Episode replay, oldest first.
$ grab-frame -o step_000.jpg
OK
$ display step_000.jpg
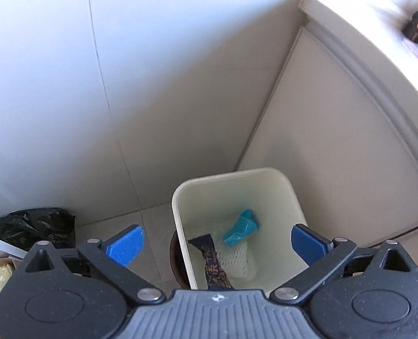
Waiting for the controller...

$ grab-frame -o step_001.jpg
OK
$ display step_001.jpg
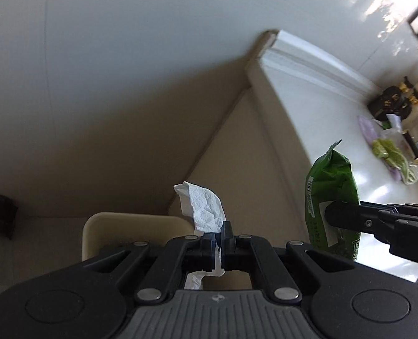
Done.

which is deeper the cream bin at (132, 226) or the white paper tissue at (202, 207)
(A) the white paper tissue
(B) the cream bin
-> B
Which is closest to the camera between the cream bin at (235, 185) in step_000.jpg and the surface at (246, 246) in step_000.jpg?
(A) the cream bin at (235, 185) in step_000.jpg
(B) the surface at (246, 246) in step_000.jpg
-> A
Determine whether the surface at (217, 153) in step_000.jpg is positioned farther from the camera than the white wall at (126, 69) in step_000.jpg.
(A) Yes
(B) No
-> A
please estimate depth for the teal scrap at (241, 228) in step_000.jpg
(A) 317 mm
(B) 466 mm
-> B
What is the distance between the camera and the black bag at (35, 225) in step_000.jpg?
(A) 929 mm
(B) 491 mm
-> B
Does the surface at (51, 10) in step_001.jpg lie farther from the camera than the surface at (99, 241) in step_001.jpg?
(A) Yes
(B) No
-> B
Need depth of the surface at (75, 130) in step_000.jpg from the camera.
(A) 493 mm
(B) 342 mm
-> B
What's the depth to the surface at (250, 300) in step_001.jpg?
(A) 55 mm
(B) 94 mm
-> A
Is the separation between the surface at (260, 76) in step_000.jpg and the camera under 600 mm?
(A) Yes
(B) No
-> A
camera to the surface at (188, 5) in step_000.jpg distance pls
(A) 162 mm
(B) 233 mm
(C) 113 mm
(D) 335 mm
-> B
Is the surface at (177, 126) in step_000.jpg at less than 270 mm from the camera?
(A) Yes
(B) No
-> B
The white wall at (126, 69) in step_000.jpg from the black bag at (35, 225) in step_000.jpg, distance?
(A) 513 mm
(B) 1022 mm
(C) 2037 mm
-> A
